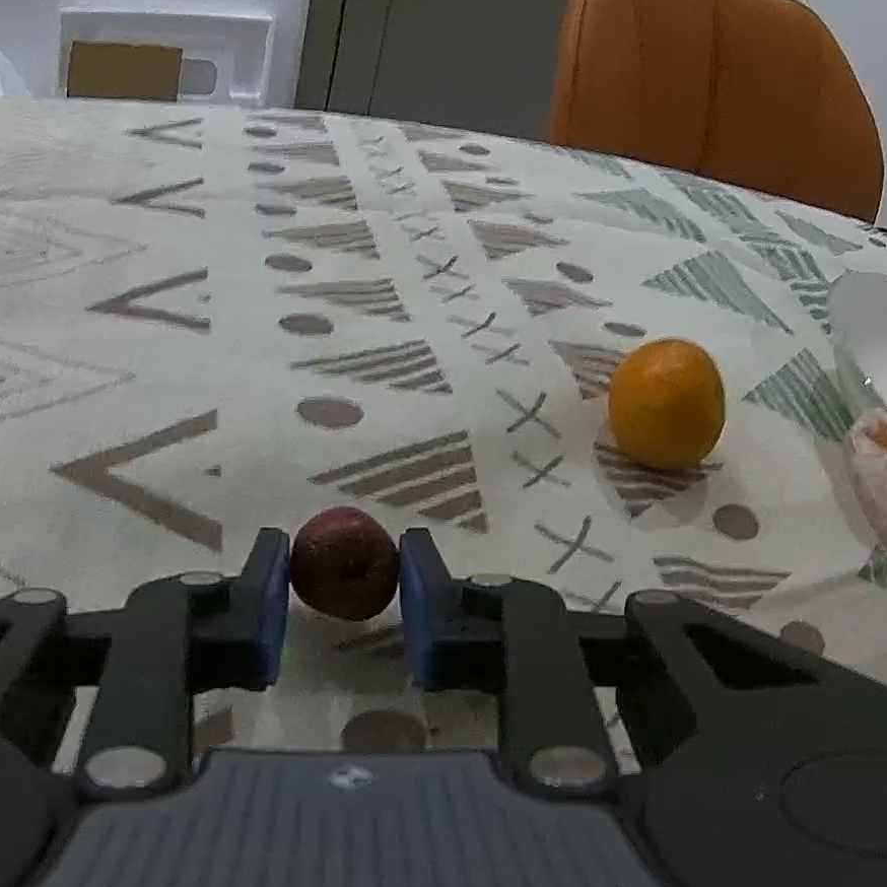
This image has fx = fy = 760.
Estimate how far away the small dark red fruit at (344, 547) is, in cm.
15.3
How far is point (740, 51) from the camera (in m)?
0.695
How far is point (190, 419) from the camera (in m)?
0.202
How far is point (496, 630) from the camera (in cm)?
9.9
